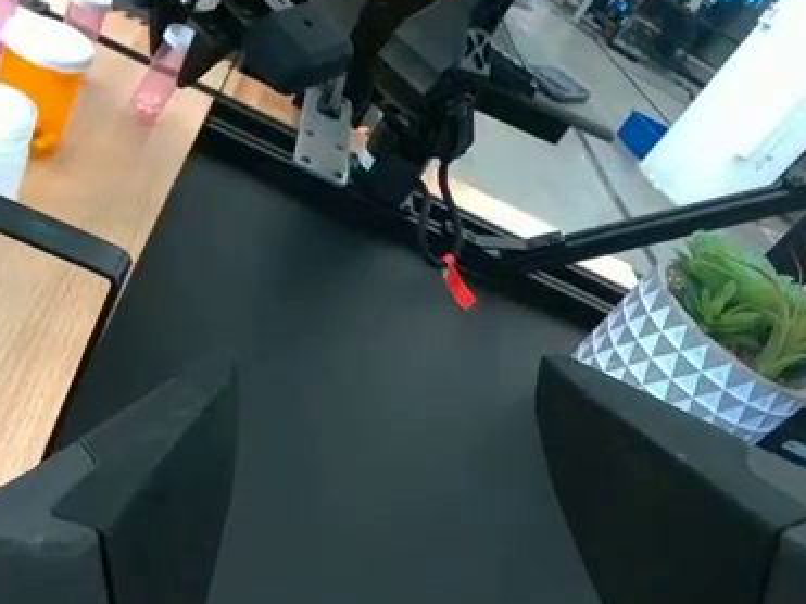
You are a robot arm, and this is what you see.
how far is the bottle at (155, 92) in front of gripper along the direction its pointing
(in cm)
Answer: 39.1 centimetres.
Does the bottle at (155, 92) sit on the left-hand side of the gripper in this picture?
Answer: Yes.
